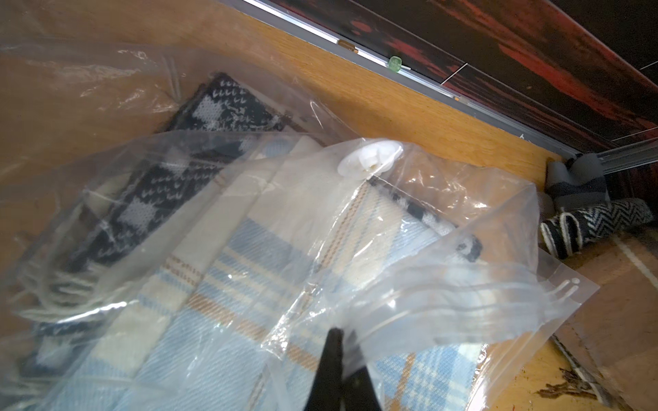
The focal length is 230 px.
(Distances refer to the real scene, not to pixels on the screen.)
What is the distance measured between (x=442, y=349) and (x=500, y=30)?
1.234 ft

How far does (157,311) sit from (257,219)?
3.32 inches

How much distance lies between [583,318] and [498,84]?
36.3 centimetres

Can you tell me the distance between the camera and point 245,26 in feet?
0.97

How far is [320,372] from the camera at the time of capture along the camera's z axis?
0.07 metres

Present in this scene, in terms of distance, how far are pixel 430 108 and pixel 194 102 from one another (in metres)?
0.35

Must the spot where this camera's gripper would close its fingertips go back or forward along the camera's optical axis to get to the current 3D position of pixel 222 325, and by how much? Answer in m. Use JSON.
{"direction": "forward", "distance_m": 0.065}

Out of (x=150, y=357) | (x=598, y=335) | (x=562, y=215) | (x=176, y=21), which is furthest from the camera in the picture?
(x=562, y=215)

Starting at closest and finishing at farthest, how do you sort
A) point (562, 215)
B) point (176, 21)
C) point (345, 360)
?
point (345, 360)
point (176, 21)
point (562, 215)

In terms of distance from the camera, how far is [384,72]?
37.4 cm

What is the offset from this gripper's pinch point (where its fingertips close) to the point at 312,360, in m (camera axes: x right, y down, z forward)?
(-0.016, 0.057, 0.076)

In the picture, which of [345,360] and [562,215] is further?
[562,215]

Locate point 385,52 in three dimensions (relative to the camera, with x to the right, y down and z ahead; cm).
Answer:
(8.0, -22.7, 36.2)

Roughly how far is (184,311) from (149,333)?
0.02 metres

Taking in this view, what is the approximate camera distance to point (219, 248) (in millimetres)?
171

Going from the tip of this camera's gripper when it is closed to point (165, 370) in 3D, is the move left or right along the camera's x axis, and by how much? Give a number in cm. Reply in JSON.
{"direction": "left", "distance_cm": 10.5}

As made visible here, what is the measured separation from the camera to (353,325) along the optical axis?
0.534ft

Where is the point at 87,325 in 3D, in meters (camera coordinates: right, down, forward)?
(-0.148, 0.067, 0.137)

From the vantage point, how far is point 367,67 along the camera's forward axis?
1.190ft

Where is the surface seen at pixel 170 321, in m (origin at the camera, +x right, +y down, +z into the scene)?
(-0.107, 0.071, 0.150)

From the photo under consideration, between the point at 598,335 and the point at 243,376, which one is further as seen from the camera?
the point at 598,335

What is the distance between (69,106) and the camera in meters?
0.21

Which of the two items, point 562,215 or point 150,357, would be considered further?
point 562,215

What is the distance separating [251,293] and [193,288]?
0.04 meters

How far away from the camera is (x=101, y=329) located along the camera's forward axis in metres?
0.14

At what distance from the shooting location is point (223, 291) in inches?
6.52

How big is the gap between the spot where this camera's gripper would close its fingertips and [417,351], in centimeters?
12.2
